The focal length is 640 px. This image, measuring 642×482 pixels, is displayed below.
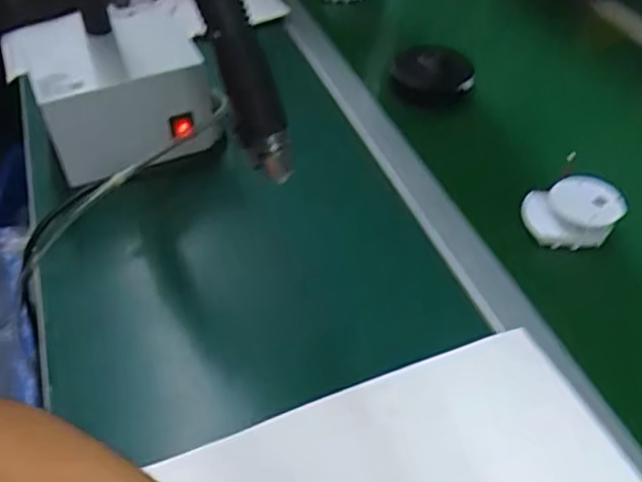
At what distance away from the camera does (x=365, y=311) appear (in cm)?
65.4

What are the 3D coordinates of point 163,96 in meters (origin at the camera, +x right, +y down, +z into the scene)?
(-0.150, -0.137, 0.611)

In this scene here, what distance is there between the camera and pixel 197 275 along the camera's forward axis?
0.63 metres

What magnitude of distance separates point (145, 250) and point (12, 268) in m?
0.26

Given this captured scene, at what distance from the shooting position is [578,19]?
100.3 centimetres

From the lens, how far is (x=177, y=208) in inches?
24.44

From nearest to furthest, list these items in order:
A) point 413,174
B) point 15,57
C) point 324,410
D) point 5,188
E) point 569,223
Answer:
point 324,410, point 569,223, point 413,174, point 15,57, point 5,188

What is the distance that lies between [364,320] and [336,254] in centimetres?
8.6

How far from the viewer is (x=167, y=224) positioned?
62.6 cm

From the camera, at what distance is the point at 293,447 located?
1.575 feet

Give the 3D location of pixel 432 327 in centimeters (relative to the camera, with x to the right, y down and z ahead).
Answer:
(11.7, 9.1, 66.7)

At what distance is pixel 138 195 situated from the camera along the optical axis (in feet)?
2.04

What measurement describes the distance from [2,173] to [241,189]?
1.07 m

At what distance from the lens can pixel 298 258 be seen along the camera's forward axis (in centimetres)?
61.3

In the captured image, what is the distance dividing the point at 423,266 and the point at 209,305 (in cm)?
21.9

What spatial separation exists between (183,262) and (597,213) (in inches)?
15.53

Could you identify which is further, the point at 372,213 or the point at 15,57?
the point at 15,57

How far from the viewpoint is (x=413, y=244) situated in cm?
62.1

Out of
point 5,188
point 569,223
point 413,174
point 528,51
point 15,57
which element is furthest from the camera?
point 5,188

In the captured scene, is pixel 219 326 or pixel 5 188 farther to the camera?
pixel 5 188

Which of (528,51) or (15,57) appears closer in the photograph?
(15,57)

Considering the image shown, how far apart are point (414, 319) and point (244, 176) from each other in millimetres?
232

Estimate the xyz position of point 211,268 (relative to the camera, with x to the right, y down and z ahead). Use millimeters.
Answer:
(-107, 27, 628)
